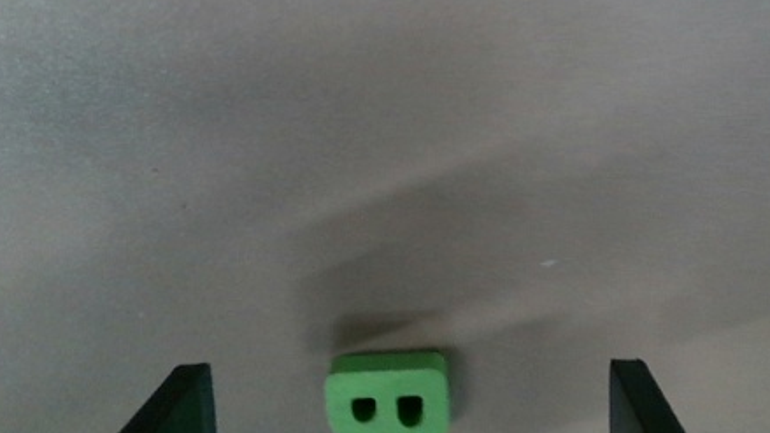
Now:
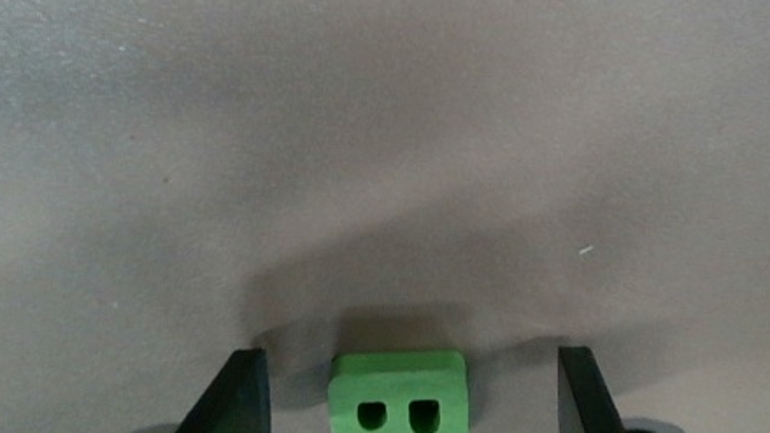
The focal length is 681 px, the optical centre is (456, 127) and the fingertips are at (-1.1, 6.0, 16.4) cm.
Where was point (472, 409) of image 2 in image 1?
[455, 402]
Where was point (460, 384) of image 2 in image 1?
[441, 382]
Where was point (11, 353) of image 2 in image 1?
[52, 357]
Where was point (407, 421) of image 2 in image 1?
[395, 415]
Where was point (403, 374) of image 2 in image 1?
[390, 373]
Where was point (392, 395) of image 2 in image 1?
[381, 391]
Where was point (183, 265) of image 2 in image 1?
[199, 279]
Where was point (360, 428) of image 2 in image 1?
[354, 421]
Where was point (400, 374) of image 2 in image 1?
[388, 373]
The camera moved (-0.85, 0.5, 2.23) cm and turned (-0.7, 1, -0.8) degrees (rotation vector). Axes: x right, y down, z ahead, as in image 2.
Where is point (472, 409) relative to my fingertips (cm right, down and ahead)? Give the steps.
Same point in image 1: (455, 402)
Lens distortion: small
Corrected for the turn = (455, 402) rotated by (0.7, -1, 0.8) degrees = (439, 392)
Parallax in x = 439 - 472 = -33 px
Pixels from centre = 439 - 456 = -17 px
Depth = (focal length × move right - pixels from centre × move ahead) / parallax = (681 × (-0.85) - (-17) × 2.23) / (-33) = (-578.85 - (-37.91)) / (-33) = -540.94 / (-33) = 16.4 cm
Right of the camera = (x - centre x) × depth / focal length = (472 - 456) × 16.4 / 681 = 0.4 cm
Down from the camera = (y - centre y) × depth / focal length = (409 - 127) × 16.4 / 681 = 6.8 cm
From the fingertips = (right, down, depth) - fingertips = (0.4, 6.8, 16.4) - (-1.1, 6.0, 16.4) = (1.5, 0.8, 0.0) cm
If I closed now, would that point be between the fingertips? yes
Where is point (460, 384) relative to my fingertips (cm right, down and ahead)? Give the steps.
Same point in image 1: (441, 382)
Lens distortion: small
Corrected for the turn = (441, 382) rotated by (0.7, -1, 0.8) degrees = (426, 372)
Parallax in x = 426 - 460 = -34 px
Pixels from centre = 426 - 456 = -30 px
Depth = (focal length × move right - pixels from centre × move ahead) / parallax = (681 × (-0.85) - (-30) × 2.23) / (-34) = (-578.85 - (-66.9)) / (-34) = -511.95 / (-34) = 15.1 cm
Right of the camera = (x - centre x) × depth / focal length = (460 - 456) × 15.1 / 681 = 0.1 cm
Down from the camera = (y - centre y) × depth / focal length = (384 - 127) × 15.1 / 681 = 5.7 cm
From the fingertips = (right, down, depth) - fingertips = (0.1, 5.7, 15.1) - (-1.1, 6.0, 16.4) = (1.2, -0.3, -1.3) cm
If I closed now, would that point be between the fingertips? yes
